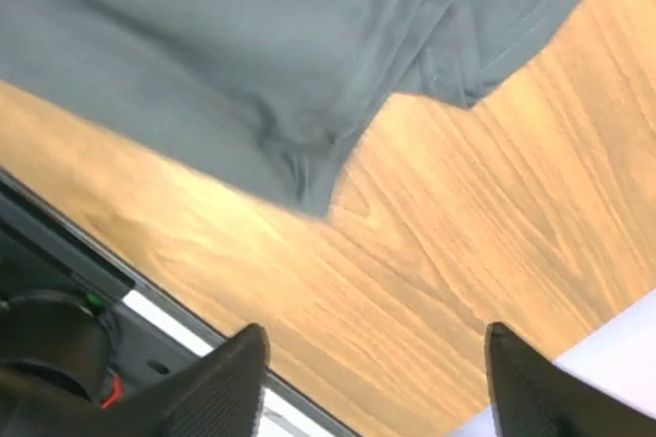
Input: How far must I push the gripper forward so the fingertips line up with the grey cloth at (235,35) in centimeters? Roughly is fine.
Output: ~17 centimetres
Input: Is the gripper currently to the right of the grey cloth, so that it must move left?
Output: yes
